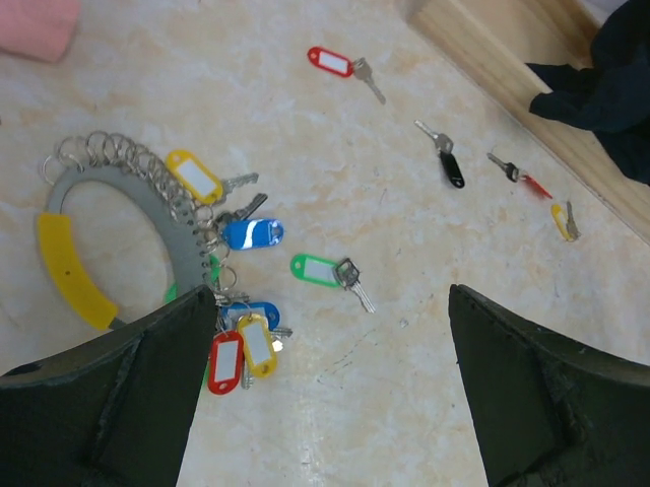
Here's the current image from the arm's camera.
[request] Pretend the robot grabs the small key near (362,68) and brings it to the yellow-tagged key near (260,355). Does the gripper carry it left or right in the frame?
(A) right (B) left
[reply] B
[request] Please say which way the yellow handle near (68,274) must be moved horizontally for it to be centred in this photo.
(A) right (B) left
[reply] A
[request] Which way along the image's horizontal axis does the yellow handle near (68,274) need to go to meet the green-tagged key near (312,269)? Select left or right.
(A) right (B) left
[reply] A
